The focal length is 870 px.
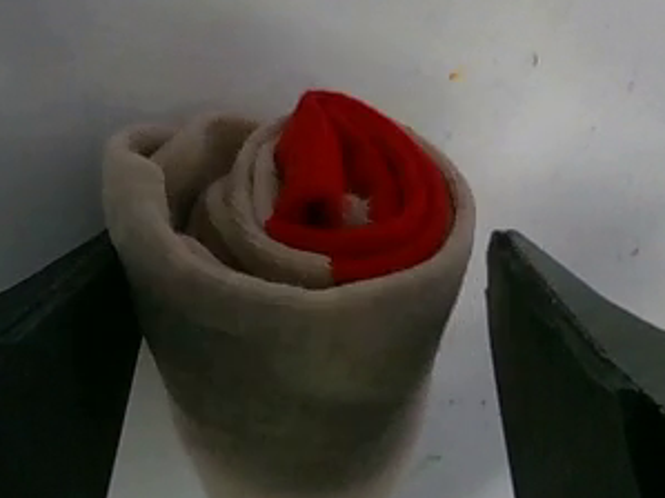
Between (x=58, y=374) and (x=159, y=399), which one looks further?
(x=159, y=399)

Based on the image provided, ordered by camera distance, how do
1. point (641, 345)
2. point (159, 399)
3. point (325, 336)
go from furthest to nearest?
point (159, 399), point (325, 336), point (641, 345)

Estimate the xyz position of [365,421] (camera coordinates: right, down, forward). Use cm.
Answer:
(0.5, 2.6, 13.6)

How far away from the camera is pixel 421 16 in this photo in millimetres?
163

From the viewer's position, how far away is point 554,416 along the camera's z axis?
100 millimetres

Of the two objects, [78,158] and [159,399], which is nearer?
[78,158]

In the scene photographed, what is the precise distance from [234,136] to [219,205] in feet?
0.066

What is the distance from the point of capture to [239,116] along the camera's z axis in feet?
0.492

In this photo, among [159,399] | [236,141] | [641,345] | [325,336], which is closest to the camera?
[641,345]

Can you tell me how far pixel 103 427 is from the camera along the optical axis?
128 mm

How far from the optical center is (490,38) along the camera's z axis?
0.577 feet

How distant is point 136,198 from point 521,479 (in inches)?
2.57

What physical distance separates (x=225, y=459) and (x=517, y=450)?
0.155 ft

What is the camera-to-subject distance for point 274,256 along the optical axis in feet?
0.401

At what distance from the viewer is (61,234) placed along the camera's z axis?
14.6cm

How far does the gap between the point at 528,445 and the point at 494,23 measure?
0.093 metres

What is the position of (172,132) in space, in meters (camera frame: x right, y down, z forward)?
(-0.026, -0.019, 0.143)

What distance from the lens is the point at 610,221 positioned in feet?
0.753

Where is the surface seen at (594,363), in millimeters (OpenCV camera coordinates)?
(26, 11, 89)

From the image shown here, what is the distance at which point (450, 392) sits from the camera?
226 mm

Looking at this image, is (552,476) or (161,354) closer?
(552,476)

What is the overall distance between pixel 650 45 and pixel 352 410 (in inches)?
4.95

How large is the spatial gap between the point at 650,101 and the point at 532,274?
11.8cm
